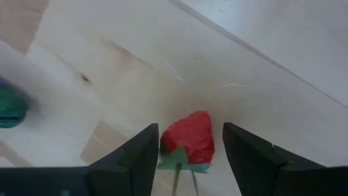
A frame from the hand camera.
the red strawberry at (187, 137) camera range: 3.5 inches
